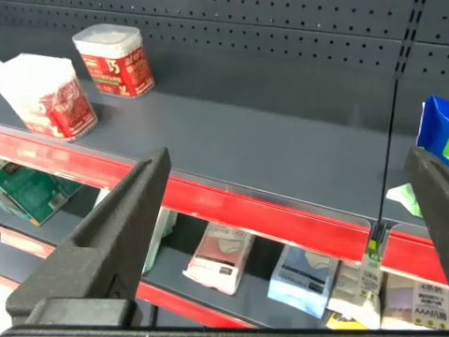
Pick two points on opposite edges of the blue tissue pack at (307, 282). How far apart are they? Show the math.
True size ≈ 11.8 cm
Opposite edges: (274, 271), (330, 290)
Apparent size = √((330 − 274)² + (290 − 271)²) = 59 px
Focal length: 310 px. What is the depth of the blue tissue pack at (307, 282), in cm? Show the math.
Depth = focal length × true size / apparent size = 310 × 11.8 / 59 = 62.0 cm
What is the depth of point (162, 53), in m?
0.562
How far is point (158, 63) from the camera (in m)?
0.536
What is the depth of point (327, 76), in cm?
47.9
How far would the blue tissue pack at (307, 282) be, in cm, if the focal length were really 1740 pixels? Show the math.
Depth = focal length × true size / apparent size = 1740 × 11.8 / 59 = 348.0 cm
